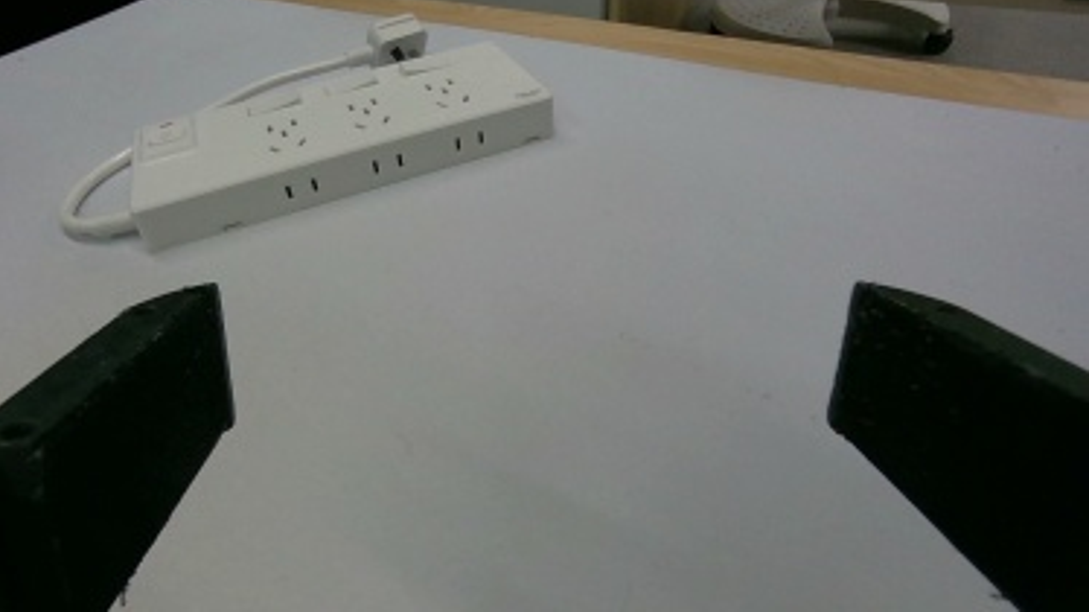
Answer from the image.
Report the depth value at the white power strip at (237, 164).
30.3 cm
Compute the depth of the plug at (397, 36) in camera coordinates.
39.3 cm
